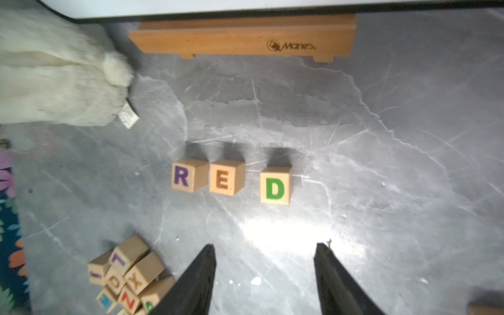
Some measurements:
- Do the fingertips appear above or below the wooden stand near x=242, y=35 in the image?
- In the image, the fingertips are below the wooden stand near x=242, y=35.
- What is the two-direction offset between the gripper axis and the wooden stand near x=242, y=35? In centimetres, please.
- The in-plane displacement from the gripper axis to the wooden stand near x=242, y=35 amounts to 1.4 centimetres to the left and 10.4 centimetres up.
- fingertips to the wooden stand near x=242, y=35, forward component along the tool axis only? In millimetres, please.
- The remaining forward travel before the fingers are even with the wooden stand near x=242, y=35 is 101 millimetres.
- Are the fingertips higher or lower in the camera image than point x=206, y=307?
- The fingertips are higher in the camera image.
